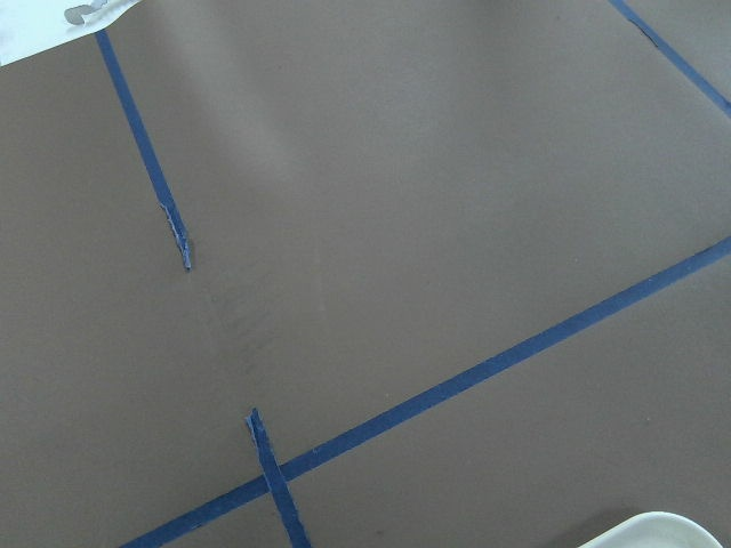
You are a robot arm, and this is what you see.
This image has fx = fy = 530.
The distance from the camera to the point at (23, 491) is 304 mm.
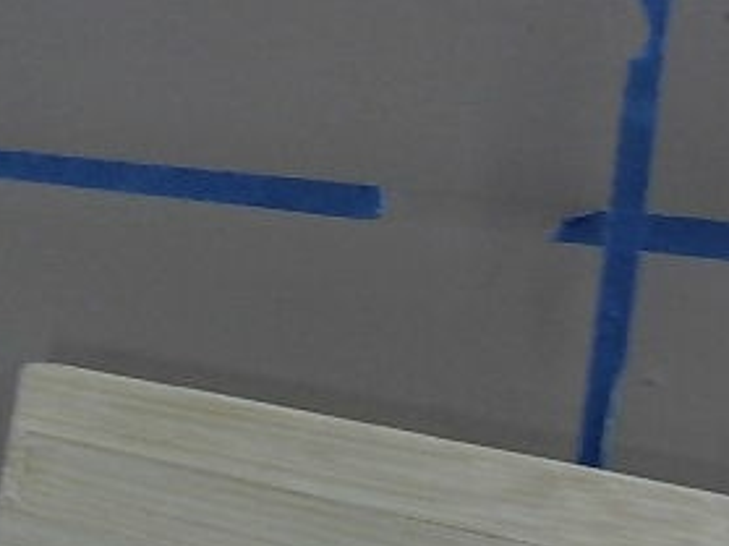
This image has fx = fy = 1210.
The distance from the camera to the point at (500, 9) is 331 mm.
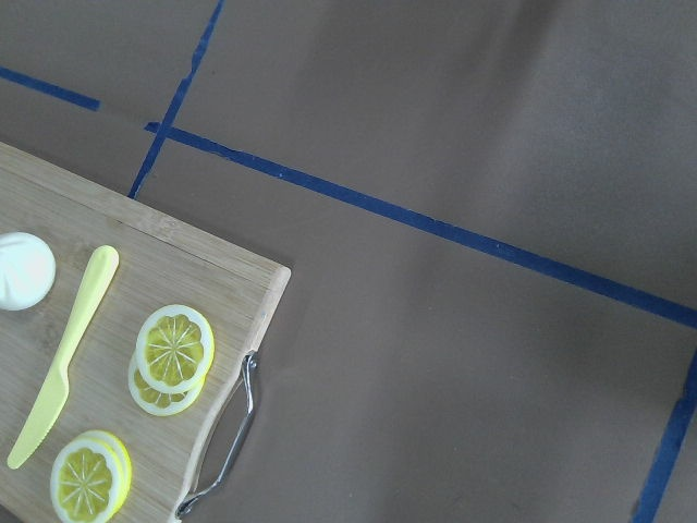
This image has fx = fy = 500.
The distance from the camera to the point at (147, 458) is 344 mm.
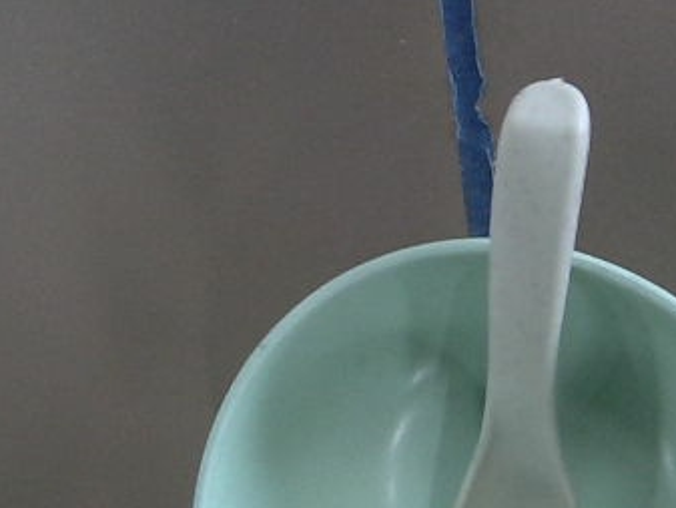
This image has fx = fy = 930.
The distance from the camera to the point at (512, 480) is 236 mm.
